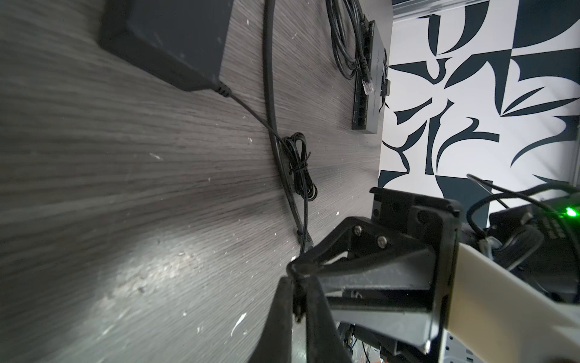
If I want the fingers aimed exactly at the larger black adapter at (168, 35), how do I shift them without going forward?
(A) 43mm to the left, then 96mm up
(B) 43mm to the left, then 96mm down
(C) 43mm to the right, then 96mm up
(D) 43mm to the right, then 96mm down
A
How far in the gripper's pointing direction does the larger black adapter at (168, 35) lie beyond the fingertips?
(A) 21mm
(B) 42mm
A
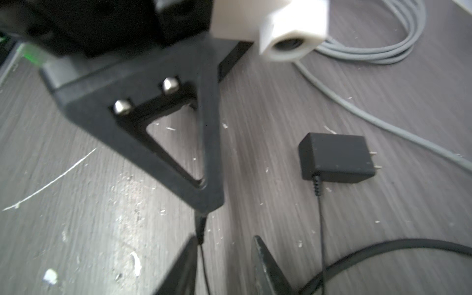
If I want the fingers aimed exactly at the plug at (335, 156), how do I shift them without going forward?
(A) 93mm to the left, then 20mm up
(B) 93mm to the left, then 20mm down
(C) 93mm to the right, then 20mm up
(D) 93mm to the right, then 20mm down
C
How far in the gripper's pointing direction does the plug at (335, 156) lie beyond the fingertips?
(A) 16mm
(B) 58mm
(C) 8mm
(D) 30mm
B
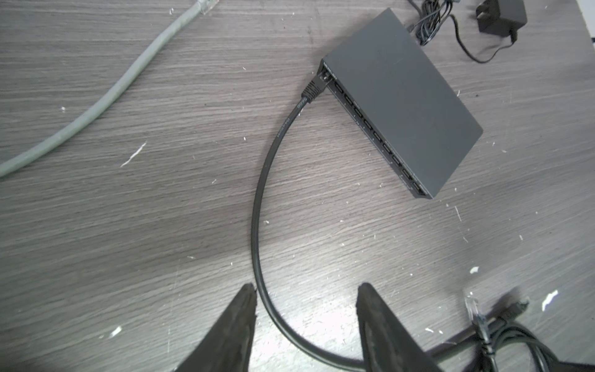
If I want the fingers aimed exactly at the dark-grey plastic switch box at (391, 89), how do I shift them without going forward?
(A) 86mm to the left, then 68mm down
(B) 86mm to the right, then 68mm up
(C) 86mm to the right, then 68mm down
(D) 86mm to the left, then 68mm up
B
How far in the gripper's pointing direction does the dark-grey plastic switch box at (391, 89) lie beyond the fingertips?
(A) 26mm
(B) 47mm
(C) 152mm
(D) 85mm
C
